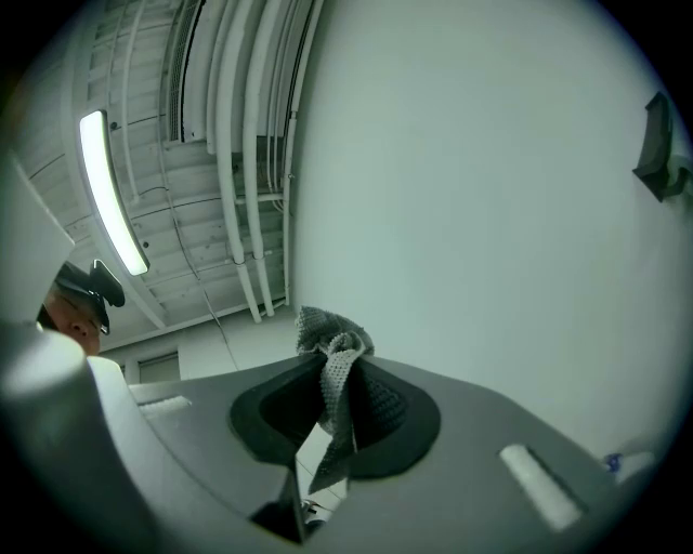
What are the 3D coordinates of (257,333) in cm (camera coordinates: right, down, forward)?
(-104.3, 73.6, 175.5)

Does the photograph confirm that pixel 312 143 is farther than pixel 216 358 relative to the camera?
No

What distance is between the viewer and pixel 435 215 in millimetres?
418

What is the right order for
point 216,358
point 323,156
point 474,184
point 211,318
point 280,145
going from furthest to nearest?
point 211,318
point 216,358
point 280,145
point 323,156
point 474,184

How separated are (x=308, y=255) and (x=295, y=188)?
0.52 meters

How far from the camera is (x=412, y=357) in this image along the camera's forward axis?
61.7 centimetres

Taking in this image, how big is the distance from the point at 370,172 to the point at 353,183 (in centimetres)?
10.8

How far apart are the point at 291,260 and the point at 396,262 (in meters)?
1.19

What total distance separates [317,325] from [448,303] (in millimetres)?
482

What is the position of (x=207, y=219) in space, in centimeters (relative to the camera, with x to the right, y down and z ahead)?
(-122.9, -48.0, 117.4)

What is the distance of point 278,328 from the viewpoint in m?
1.87

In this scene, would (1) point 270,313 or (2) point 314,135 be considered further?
(1) point 270,313

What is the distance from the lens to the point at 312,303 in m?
1.38

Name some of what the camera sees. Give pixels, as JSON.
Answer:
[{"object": "grey cloth", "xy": [328, 338]}]

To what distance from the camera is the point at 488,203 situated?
0.30 metres

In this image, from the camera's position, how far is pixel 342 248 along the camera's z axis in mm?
833

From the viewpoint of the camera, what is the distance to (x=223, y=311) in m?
1.67

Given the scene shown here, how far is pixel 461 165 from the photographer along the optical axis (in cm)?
31.6
